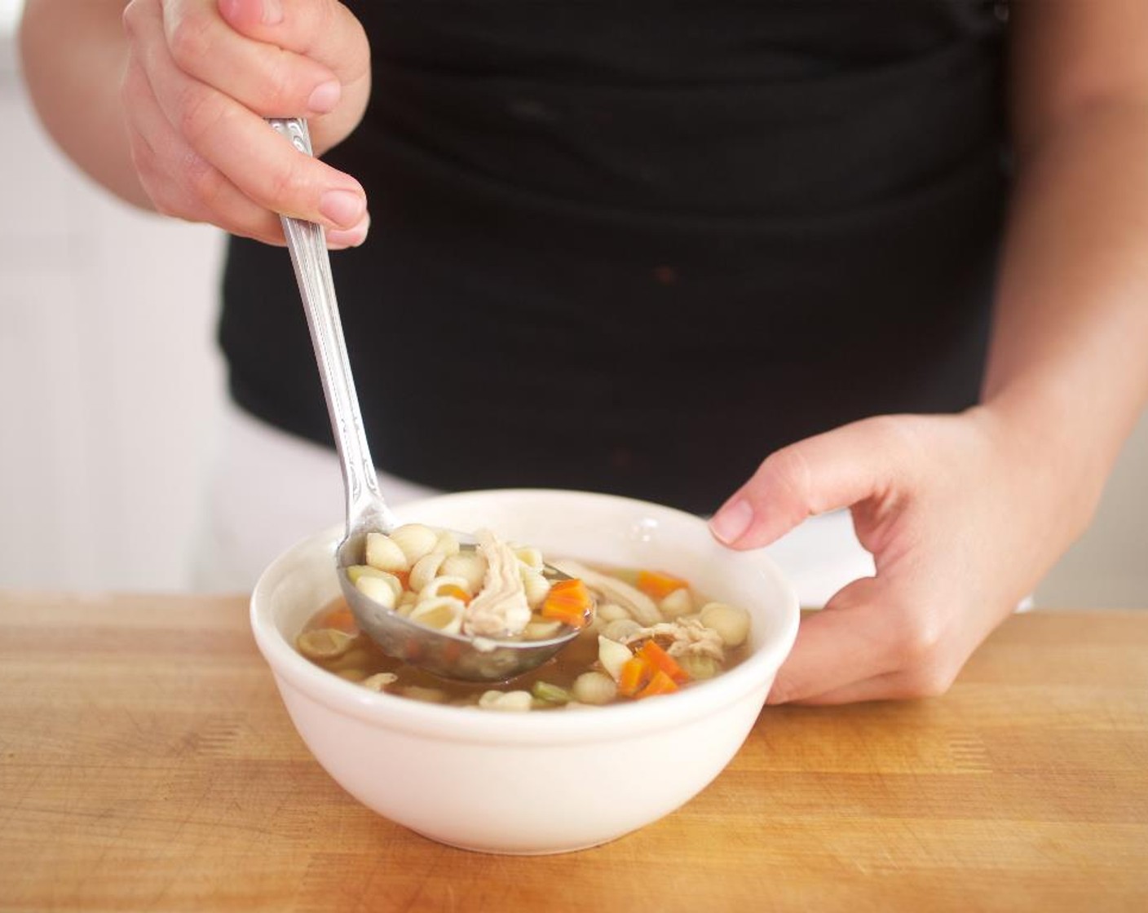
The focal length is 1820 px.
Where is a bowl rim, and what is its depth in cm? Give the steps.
Pixel: (520, 722)
Opposite edges: (263, 654), (777, 668)
Size in pixels = √((777 - 263)² + (668 - 654)²) = 514 px
Physical size ≈ 13.9 cm
Distance = focal length × physical size / size in pixels = 1820 × 13.9 / 514 = 49.2 cm
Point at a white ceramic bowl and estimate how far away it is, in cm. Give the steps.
Pixel: (540, 747)
Opposite edges: (293, 719), (784, 654)
Size in pixels = √((784 - 293)² + (719 - 654)²) = 495 px
Physical size ≈ 13.8 cm
Distance = focal length × physical size / size in pixels = 1820 × 13.8 / 495 = 50.7 cm
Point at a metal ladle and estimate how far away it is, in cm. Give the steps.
Pixel: (365, 481)
Opposite edges: (269, 118), (461, 679)
Size in pixels = √((461 - 269)² + (679 - 118)²) = 593 px
Physical size ≈ 18.7 cm
Distance = focal length × physical size / size in pixels = 1820 × 18.7 / 593 = 57.4 cm
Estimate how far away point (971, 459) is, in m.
0.628
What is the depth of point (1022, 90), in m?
0.797
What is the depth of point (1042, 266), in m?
0.719
